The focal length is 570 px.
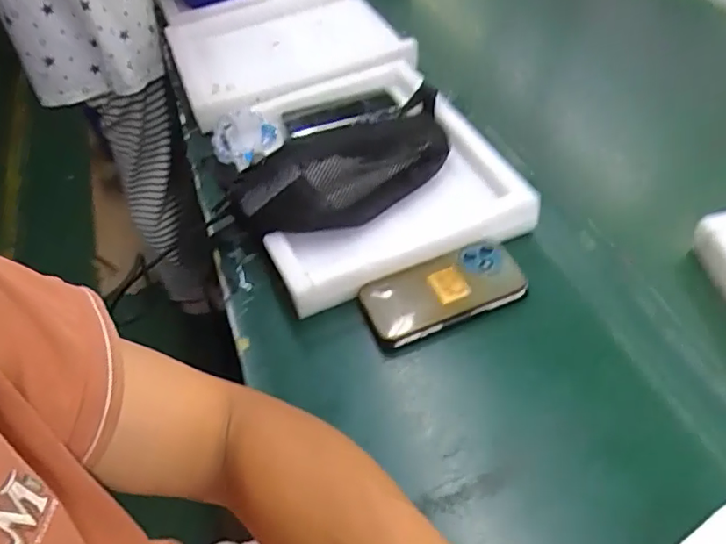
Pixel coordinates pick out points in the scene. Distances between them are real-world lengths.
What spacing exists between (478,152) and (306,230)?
0.220 meters

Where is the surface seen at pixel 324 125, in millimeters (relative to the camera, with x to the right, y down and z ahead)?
(-52, -197, 759)

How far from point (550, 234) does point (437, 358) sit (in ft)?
0.709

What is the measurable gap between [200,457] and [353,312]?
29.4cm

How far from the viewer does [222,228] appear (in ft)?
2.262

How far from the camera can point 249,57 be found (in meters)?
0.989

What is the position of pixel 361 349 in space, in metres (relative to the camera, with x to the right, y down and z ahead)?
(-0.002, 0.077, 0.565)

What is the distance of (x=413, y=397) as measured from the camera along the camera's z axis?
1.696 ft

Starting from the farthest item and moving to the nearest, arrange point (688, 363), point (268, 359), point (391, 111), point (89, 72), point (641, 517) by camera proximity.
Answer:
point (89, 72), point (391, 111), point (268, 359), point (688, 363), point (641, 517)

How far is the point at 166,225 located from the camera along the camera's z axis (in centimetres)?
127.4

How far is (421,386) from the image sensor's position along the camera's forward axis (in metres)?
0.522

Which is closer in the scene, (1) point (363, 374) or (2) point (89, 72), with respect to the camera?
(1) point (363, 374)

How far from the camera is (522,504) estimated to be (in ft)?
1.495

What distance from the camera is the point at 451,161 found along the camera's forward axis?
66.8 cm

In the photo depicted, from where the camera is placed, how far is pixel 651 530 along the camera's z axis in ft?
1.435

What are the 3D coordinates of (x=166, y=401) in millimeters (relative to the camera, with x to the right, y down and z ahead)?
(-110, 72, 316)

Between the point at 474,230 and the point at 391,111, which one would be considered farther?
the point at 391,111

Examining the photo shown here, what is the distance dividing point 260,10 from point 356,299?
0.849 metres

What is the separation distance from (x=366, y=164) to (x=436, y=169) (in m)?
0.085

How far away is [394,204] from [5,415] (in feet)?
1.594

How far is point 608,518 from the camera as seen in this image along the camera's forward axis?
445mm

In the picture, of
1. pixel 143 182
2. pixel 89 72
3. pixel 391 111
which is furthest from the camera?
pixel 143 182
